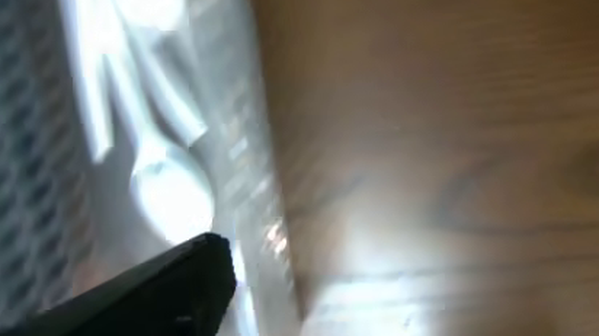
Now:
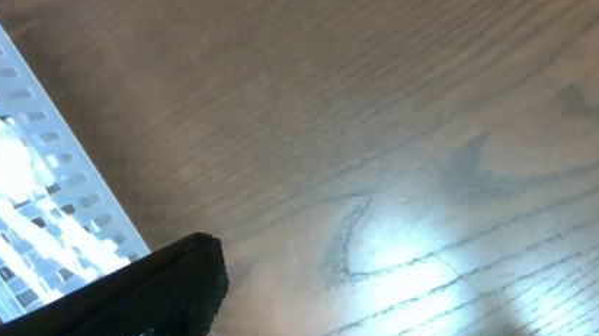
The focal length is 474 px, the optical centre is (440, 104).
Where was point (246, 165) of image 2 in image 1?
[396, 85]
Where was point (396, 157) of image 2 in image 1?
[535, 130]
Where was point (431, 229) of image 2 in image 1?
[537, 205]
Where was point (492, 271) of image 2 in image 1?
[573, 262]
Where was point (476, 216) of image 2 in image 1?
[581, 207]
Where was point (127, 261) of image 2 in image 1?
[244, 133]
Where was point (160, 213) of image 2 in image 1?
[293, 99]
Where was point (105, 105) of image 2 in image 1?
out of view
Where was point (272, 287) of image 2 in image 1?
[369, 208]
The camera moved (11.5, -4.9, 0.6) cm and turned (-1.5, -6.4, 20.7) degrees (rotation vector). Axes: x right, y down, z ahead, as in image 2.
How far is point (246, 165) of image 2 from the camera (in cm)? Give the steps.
In image 1: (396, 85)
Lens distortion: small
Without the rotation = (396, 85) rotated by (1.5, 6.4, -20.7) degrees = (442, 80)
Parallax in x = 442 - 246 = 196 px
Pixels from centre = 442 - 440 = 2 px
Depth = (focal length · move right - pixels from centre · move ahead) / parallax = (474 · 11.5 - 2 · 0.6) / 196 = (5451 - 1.2) / 196 = 5449.8 / 196 = 27.8 cm
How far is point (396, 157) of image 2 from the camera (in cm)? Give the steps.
In image 1: (535, 130)
Lens distortion: small
Without the rotation = (535, 130) rotated by (1.5, 6.4, -20.7) degrees = (591, 72)
Parallax in x = 591 - 396 = 195 px
Pixels from centre = 591 - 440 = 151 px
Depth = (focal length · move right - pixels from centre · move ahead) / parallax = (474 · 11.5 - 151 · 0.6) / 195 = (5451 - 90.6) / 195 = 5360.4 / 195 = 27.5 cm
